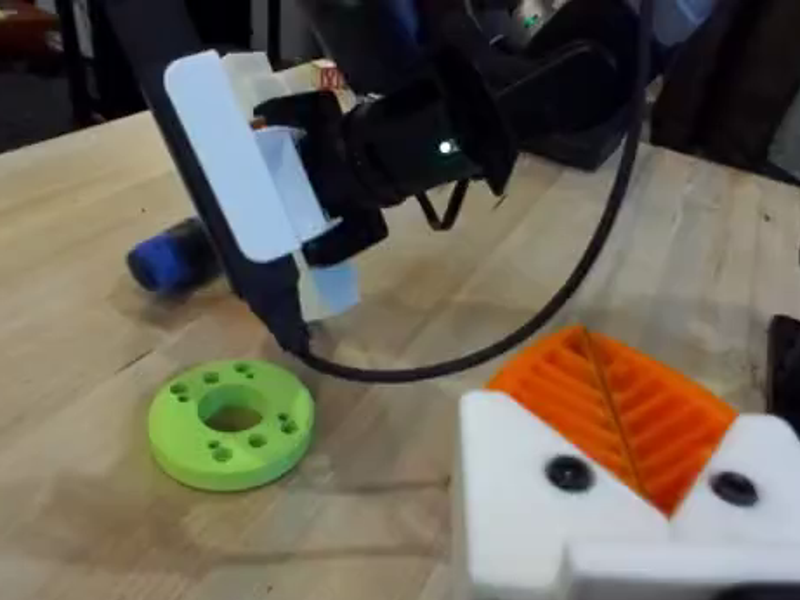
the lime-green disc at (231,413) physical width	85 mm.
